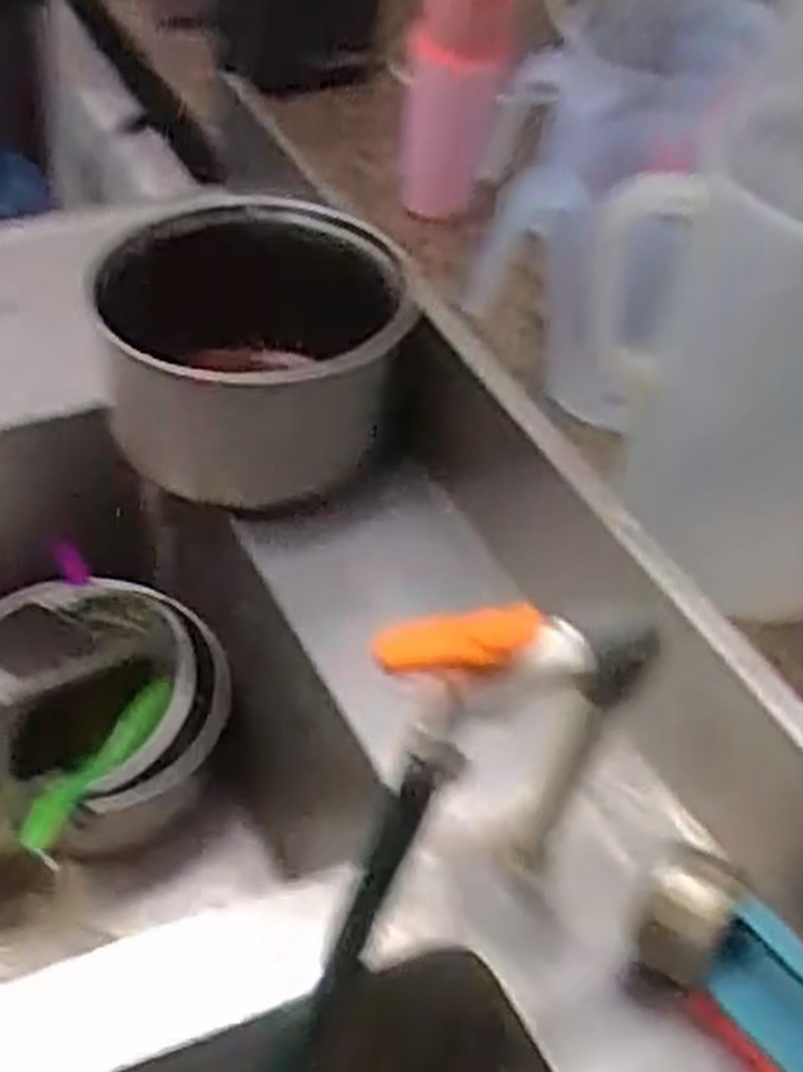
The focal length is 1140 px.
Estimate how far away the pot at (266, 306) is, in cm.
87.3
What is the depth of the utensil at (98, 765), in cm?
89.7
